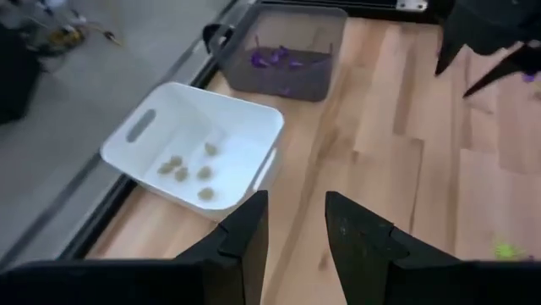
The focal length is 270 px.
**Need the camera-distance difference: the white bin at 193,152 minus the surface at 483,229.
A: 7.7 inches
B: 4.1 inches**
B

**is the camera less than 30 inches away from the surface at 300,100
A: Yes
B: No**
A

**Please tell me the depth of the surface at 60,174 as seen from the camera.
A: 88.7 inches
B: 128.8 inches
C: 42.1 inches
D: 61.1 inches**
D

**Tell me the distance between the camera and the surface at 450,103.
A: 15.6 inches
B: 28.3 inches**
A

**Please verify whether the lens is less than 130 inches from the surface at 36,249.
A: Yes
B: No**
A

